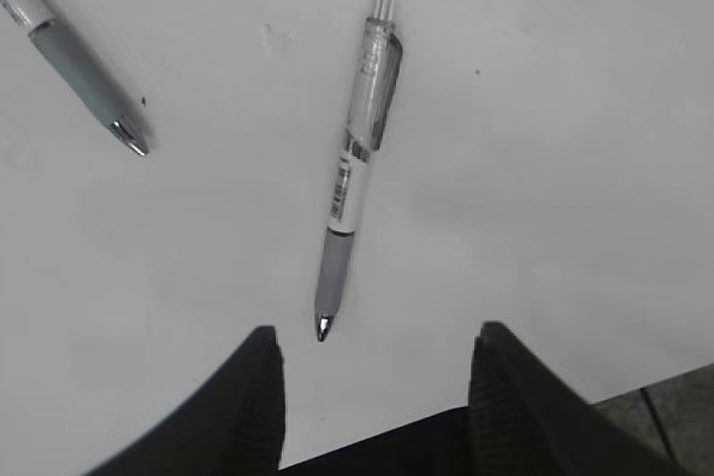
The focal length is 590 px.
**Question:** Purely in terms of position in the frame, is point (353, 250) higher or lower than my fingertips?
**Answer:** higher

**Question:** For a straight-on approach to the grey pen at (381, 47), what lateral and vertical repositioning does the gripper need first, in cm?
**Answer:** 0.5 right, then 4.0 up

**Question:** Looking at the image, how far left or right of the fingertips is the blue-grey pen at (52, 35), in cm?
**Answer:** 11.2 left

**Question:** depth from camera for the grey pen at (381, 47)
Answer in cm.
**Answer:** 21.4

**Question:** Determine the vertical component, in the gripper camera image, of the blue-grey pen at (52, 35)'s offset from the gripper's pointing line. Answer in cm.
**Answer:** 4.4 up

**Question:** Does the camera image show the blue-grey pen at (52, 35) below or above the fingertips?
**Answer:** above

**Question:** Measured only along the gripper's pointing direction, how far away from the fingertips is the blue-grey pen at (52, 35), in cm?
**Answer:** 12.3

